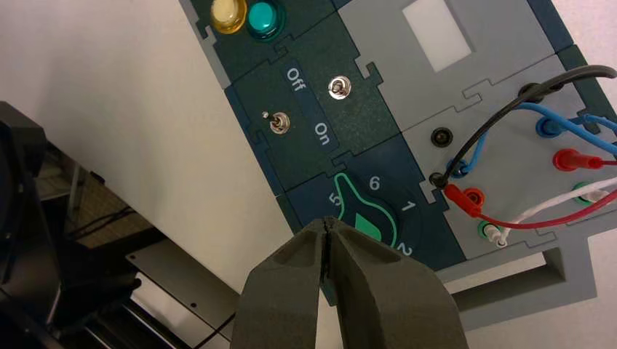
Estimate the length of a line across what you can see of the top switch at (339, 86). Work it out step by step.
Physical size: about 1.7 cm
Opposite edges: (339, 75), (339, 99)
Size in the image = 99 - 75 = 24 px
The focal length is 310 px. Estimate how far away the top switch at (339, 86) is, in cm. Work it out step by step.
Distance from the camera = focal length * physical size / size in the image = 310 * 1.7 / 24 = 22.0 cm
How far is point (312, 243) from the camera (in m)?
0.105
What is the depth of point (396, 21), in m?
0.210
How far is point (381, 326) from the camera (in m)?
0.069
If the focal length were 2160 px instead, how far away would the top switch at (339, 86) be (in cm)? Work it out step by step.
Distance from the camera = focal length * physical size / size in the image = 2160 * 1.7 / 24 = 153.0 cm
